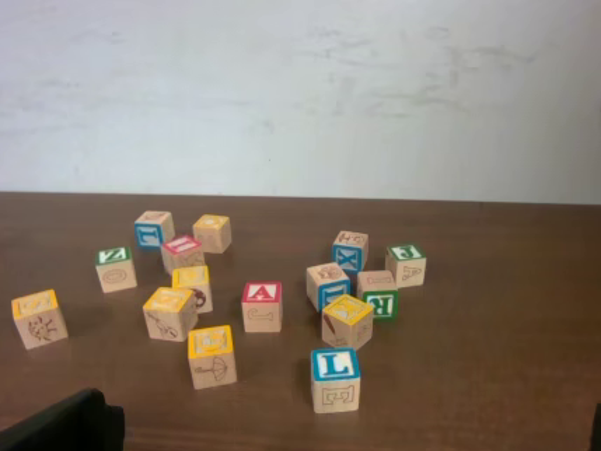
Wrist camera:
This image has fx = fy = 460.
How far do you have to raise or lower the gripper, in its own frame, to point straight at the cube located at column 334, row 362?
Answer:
Down: 124 millimeters.
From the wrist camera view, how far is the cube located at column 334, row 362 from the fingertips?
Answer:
214 millimeters.
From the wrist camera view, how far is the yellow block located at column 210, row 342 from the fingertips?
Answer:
245 millimeters.
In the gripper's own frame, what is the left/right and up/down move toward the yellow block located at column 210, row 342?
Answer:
Left: 87 millimeters / down: 122 millimeters.
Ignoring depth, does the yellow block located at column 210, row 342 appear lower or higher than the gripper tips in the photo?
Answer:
Higher.
